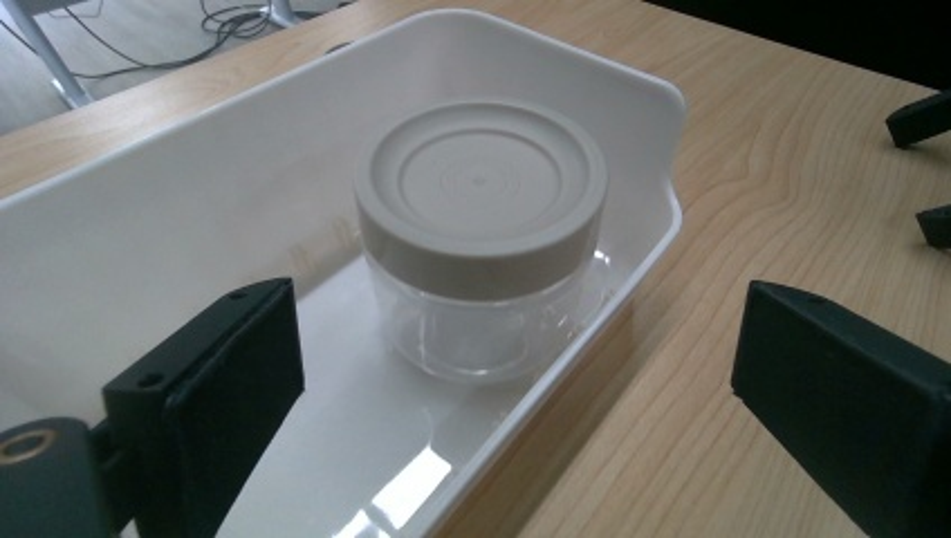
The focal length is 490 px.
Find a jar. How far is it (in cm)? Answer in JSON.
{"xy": [481, 187], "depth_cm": 14.8}
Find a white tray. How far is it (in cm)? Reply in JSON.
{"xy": [207, 211], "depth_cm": 18.3}
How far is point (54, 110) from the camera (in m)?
1.48
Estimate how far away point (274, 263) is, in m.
0.22
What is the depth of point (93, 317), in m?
0.17
